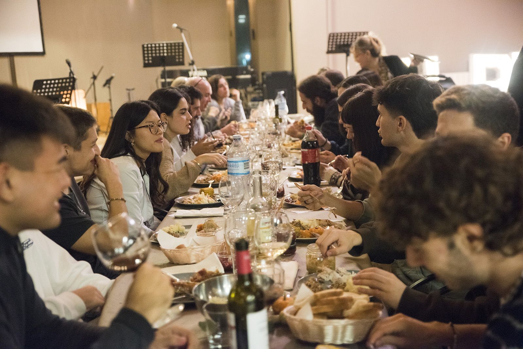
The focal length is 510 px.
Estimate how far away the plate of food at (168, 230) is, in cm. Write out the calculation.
Endpoints: (149, 237), (191, 227)
Real size ≈ 16.7 cm
Apparent size = √((191 - 149)² + (237 - 227)²) = 43 px
Depth = focal length · real size / apparent size = 510 · 16.7 / 43 = 198.1 cm
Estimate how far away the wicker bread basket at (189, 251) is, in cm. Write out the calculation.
Endpoints: (164, 254), (225, 247)
Real size ≈ 20.6 cm
Apparent size = √((225 - 164)² + (254 - 247)²) = 61 px
Depth = focal length · real size / apparent size = 510 · 20.6 / 61 = 172.2 cm
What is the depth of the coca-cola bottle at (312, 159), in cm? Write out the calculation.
Endpoints: (309, 125), (311, 184)
Real size ≈ 34.1 cm
Apparent size = √((311 - 309)² + (184 - 125)²) = 59 px
Depth = focal length · real size / apparent size = 510 · 34.1 / 59 = 294.8 cm
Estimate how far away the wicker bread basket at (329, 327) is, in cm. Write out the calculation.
Endpoints: (281, 312), (372, 325)
Real size ≈ 19.8 cm
Apparent size = √((372 - 281)² + (325 - 312)²) = 92 px
Depth = focal length · real size / apparent size = 510 · 19.8 / 92 = 109.8 cm
